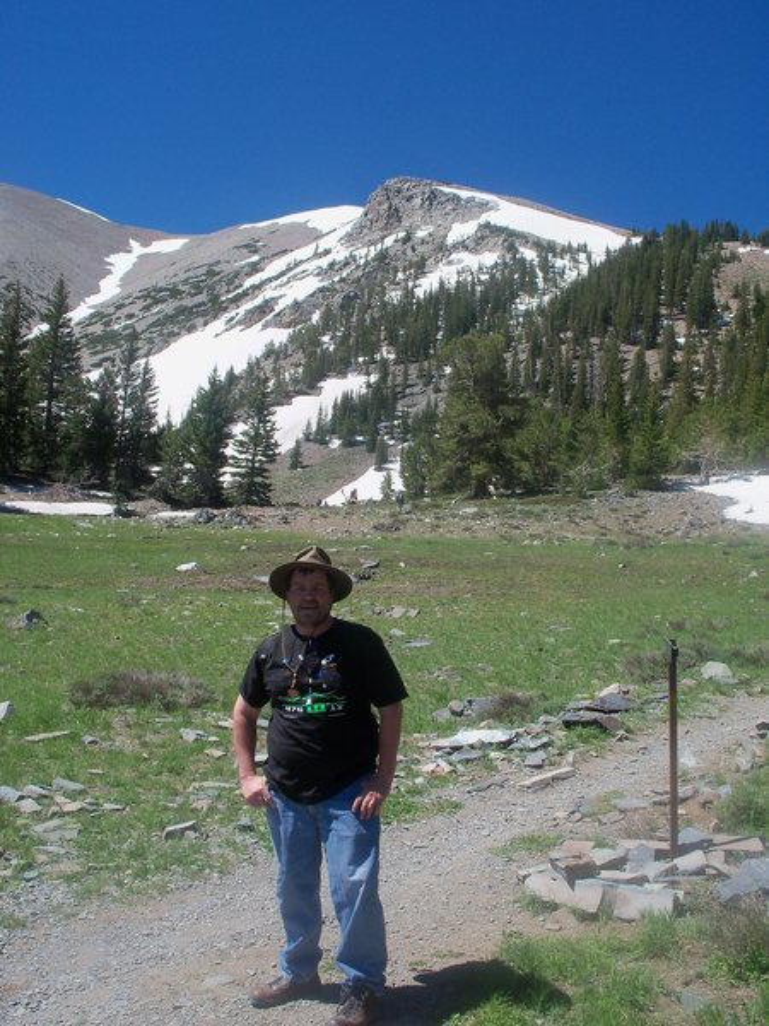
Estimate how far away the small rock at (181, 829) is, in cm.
810.2
